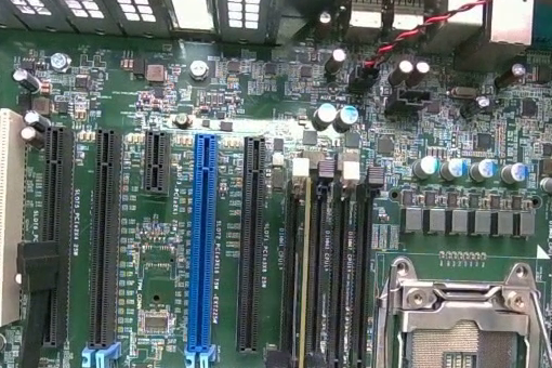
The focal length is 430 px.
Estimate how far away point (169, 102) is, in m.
0.185
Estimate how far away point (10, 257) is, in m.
0.170
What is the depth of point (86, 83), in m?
0.182
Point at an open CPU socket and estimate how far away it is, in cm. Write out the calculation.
Position in the image: (461, 359)
Edge pixels: (376, 344), (539, 353)
Span in the image = √((539 − 376)² + (353 − 344)²) = 163 px
True span ≈ 7.6 cm
Distance = focal length × true span ÷ span in the image = 430 × 7.6 ÷ 163 = 20.0 cm
